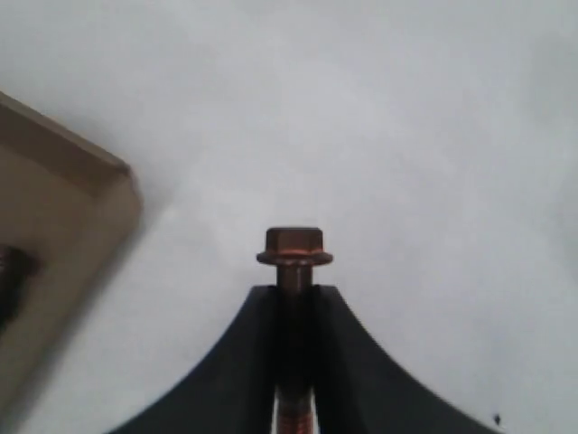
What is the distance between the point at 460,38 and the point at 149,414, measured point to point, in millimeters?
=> 308 millimetres
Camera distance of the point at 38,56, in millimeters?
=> 238 millimetres
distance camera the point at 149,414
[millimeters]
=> 64 millimetres
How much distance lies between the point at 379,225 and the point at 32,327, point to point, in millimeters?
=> 169 millimetres
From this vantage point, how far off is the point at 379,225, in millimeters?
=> 248 millimetres
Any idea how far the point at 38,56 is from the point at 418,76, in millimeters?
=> 221 millimetres
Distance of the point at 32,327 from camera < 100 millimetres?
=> no
